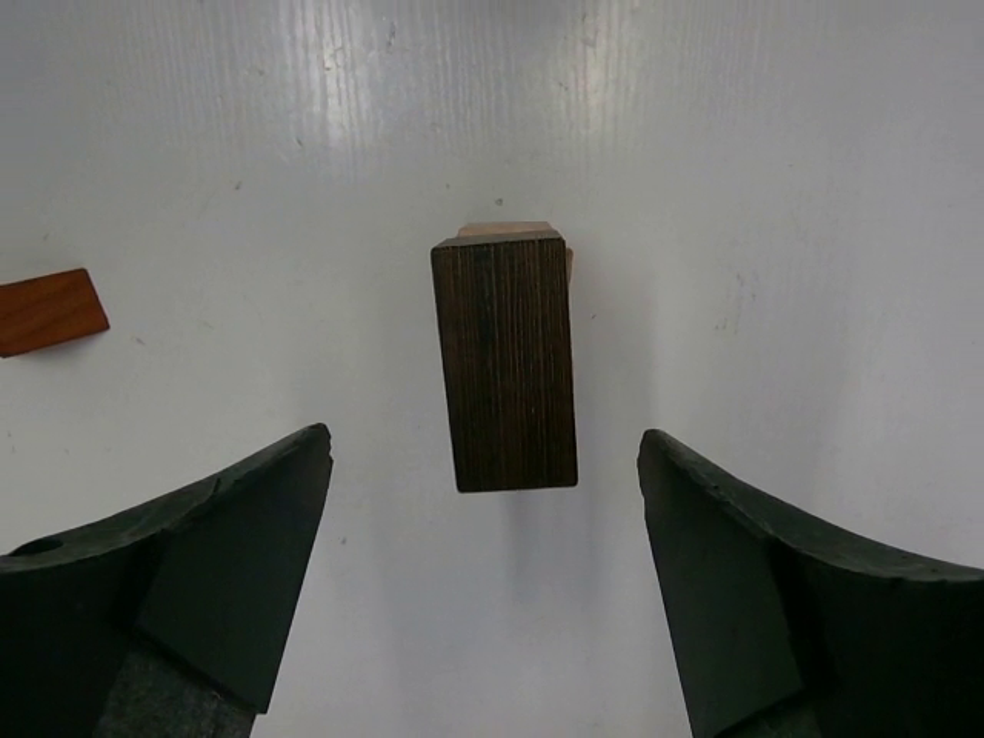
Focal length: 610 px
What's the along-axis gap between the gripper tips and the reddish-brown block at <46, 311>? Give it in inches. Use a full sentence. Along the tool axis, the reddish-brown block at <46, 311> sits beyond the tool tip by 4.1 inches.
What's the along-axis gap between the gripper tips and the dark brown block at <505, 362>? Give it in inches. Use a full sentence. Along the tool axis, the dark brown block at <505, 362> sits beyond the tool tip by 0.3 inches.
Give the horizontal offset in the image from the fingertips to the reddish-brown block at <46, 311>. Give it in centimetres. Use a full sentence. The off-center distance of the reddish-brown block at <46, 311> from the gripper centerline is 19.6 centimetres to the left.
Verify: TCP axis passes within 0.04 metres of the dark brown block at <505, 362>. yes
